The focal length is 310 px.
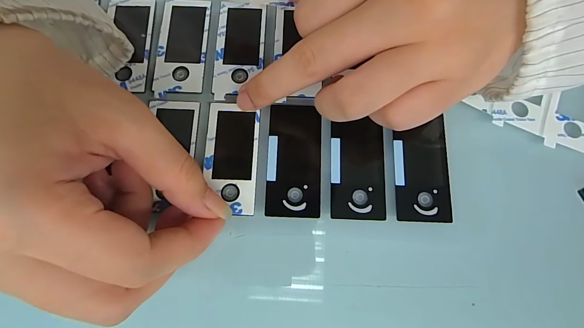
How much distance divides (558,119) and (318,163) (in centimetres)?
13.2

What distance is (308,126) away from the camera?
6.49 inches

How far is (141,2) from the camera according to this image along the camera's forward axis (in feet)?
0.595

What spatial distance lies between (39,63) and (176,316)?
877 mm

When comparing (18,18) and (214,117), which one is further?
(214,117)

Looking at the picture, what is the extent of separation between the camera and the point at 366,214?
0.505 feet

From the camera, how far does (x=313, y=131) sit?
164mm

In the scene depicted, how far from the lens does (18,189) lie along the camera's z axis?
0.085 m

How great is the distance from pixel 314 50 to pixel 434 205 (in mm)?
96

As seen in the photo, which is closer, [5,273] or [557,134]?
[5,273]

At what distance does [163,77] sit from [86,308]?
0.117 meters

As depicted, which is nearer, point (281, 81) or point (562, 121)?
point (281, 81)

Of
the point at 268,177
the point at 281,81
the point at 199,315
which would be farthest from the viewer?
the point at 199,315

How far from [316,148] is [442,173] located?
66 mm

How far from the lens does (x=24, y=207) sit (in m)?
0.085

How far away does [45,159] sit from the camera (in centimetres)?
9.2

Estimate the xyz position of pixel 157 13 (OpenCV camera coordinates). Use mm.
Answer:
(-79, -88, 181)

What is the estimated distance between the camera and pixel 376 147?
0.530 feet

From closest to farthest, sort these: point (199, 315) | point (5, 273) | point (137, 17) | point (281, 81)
point (5, 273) < point (281, 81) < point (137, 17) < point (199, 315)

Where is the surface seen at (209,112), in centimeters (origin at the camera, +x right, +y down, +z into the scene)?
(-4.5, -2.8, 16.6)

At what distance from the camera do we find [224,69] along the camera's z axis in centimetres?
17.2

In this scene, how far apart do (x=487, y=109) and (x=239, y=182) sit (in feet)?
0.450

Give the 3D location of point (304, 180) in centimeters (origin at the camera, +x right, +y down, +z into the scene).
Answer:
(0.6, 0.8, 15.8)
